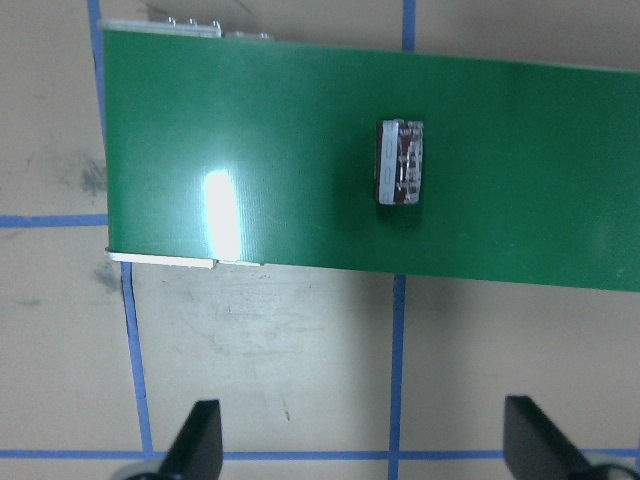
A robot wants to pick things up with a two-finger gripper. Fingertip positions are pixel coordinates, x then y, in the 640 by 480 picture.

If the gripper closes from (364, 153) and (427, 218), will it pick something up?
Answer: No

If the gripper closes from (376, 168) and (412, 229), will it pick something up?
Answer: No

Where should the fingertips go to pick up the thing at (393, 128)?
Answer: [[357, 161], [436, 162]]

